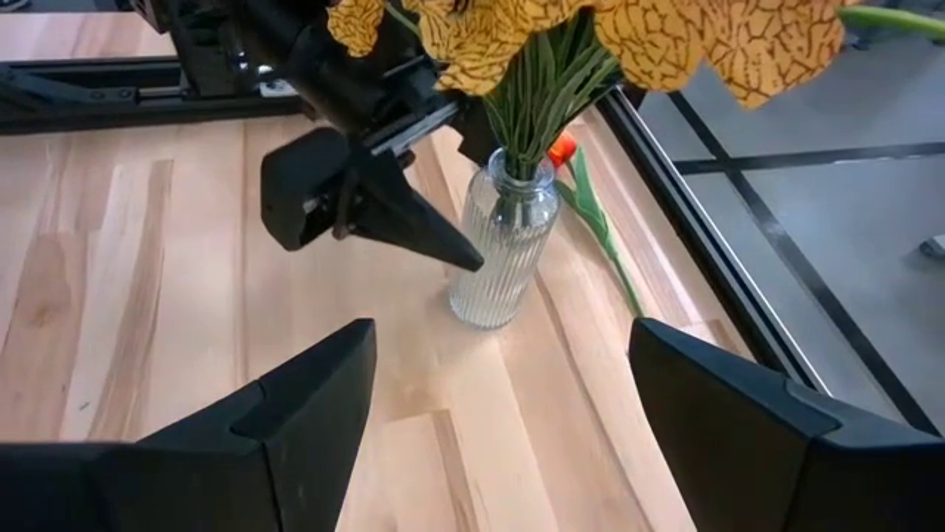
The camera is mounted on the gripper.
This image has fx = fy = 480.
Question: Pick whichever of the yellow vase and the black frame rail is closer to the fingertips.
Answer: yellow vase

